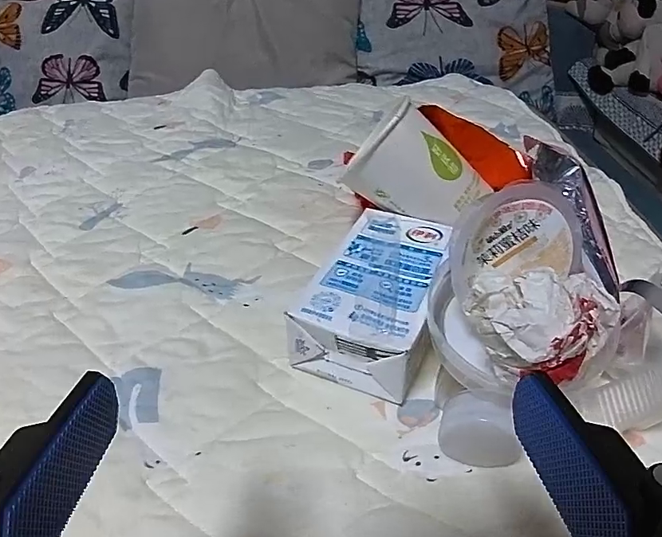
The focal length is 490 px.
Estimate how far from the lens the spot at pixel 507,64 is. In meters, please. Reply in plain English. Looking through the camera, the spot at pixel 507,64 is about 1.141 m away.
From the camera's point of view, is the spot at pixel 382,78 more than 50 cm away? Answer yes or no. Yes
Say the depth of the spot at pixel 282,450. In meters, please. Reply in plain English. The spot at pixel 282,450 lies at roughly 0.221 m from the camera.
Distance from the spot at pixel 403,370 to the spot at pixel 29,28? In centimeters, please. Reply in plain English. In the real scene, the spot at pixel 29,28 and the spot at pixel 403,370 are separated by 128.2 cm, point to point.
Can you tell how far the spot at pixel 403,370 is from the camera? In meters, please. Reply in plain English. The spot at pixel 403,370 lies at roughly 0.224 m from the camera.
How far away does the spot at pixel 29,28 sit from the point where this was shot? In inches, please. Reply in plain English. The range from the camera to the spot at pixel 29,28 is 38.4 in.
